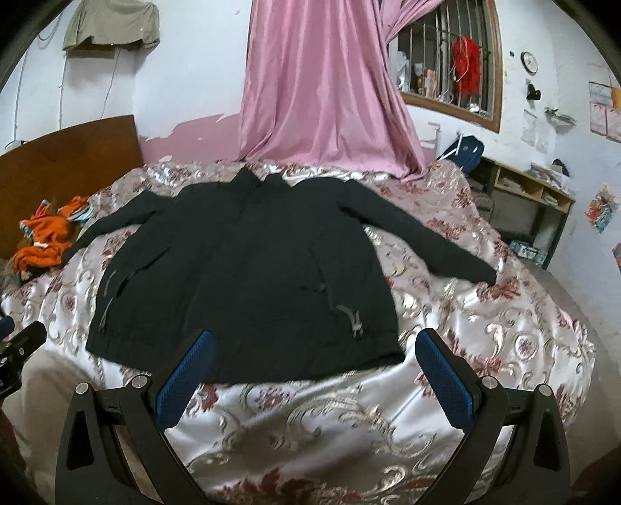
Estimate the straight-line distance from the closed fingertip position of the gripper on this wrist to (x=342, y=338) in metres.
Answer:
0.164

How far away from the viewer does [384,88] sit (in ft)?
3.278

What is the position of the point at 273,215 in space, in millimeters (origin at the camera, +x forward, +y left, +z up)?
(570, 94, 113)

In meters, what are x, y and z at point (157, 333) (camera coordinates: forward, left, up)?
(0.277, 0.219, -0.101)

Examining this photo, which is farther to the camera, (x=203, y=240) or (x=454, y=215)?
(x=454, y=215)

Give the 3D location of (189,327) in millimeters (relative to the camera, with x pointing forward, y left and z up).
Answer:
(286, 166, -88)

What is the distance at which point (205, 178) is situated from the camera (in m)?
1.092

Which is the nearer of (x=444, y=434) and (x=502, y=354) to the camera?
(x=444, y=434)

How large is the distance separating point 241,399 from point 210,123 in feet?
5.213

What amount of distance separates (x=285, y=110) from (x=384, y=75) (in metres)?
0.590

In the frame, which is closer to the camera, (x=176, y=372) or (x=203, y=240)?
(x=176, y=372)

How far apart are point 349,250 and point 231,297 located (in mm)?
211

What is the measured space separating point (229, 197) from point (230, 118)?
97.0 cm

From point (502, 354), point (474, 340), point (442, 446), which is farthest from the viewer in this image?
point (474, 340)

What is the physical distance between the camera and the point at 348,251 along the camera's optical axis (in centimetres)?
40.9

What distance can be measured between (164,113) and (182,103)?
0.539ft

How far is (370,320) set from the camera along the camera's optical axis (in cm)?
29.1

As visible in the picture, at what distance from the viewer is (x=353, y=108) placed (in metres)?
1.100

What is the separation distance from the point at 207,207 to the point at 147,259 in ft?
0.811

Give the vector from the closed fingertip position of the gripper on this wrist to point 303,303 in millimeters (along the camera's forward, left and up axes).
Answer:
(186, 12, -18)

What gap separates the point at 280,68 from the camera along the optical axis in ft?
3.323

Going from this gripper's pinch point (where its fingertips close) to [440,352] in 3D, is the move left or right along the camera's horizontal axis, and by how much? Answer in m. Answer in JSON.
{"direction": "right", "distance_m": 0.052}

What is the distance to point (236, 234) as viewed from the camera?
1.621 ft

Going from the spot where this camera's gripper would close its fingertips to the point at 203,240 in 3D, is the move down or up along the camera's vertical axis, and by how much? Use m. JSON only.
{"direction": "up", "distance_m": 0.083}

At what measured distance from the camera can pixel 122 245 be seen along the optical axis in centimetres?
39.3

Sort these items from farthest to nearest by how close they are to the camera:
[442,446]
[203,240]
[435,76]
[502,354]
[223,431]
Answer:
[435,76] > [203,240] > [502,354] > [223,431] > [442,446]

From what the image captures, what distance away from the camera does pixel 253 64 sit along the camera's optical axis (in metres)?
0.951
